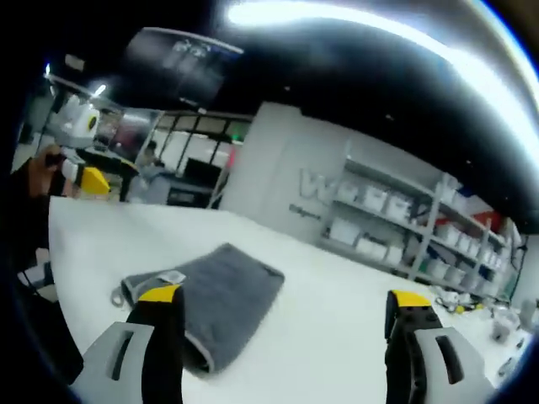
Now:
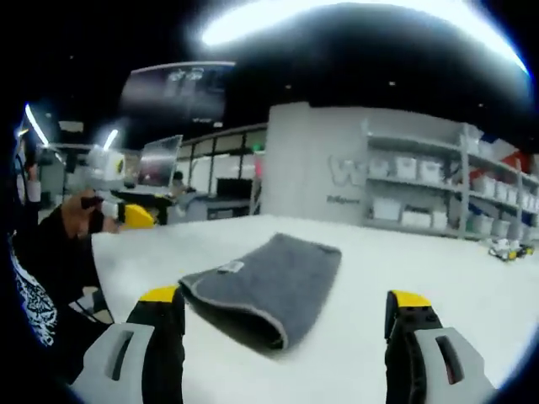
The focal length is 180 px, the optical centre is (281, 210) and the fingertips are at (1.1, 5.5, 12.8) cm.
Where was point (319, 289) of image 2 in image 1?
[253, 315]
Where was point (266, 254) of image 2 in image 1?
[210, 265]
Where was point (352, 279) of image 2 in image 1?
[289, 308]
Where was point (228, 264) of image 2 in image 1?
[170, 274]
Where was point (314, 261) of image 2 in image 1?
[256, 282]
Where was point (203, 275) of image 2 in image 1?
[146, 279]
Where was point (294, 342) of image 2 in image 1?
[220, 368]
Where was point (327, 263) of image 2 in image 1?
[267, 287]
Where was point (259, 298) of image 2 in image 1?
[194, 315]
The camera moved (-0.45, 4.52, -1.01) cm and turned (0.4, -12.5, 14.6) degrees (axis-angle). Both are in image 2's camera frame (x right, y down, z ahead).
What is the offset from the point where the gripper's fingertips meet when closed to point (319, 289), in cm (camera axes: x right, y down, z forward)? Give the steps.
Match in image 1: (253, 315)
Lens distortion: too large to triangulate
Depth by eye ≈ 24.5 cm
Right of the camera ≈ 5.6 cm
Down from the camera ≈ 11.9 cm
Offset = (right, down, depth) − fingertips = (5.6, 11.9, 24.5) − (1.1, 5.5, 12.8) = (4.5, 6.4, 11.7) cm
If I closed now, would that point be between the fingertips? no
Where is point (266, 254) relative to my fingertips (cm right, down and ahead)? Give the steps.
Match in image 1: (210, 265)
Lens distortion: too large to triangulate
Depth by eye ≈ 37.6 cm
Right of the camera ≈ -3.3 cm
Down from the camera ≈ 9.5 cm
Offset = (right, down, depth) − fingertips = (-3.3, 9.5, 37.6) − (1.1, 5.5, 12.8) = (-4.4, 4.0, 24.8) cm
If I closed now, would that point be between the fingertips? no
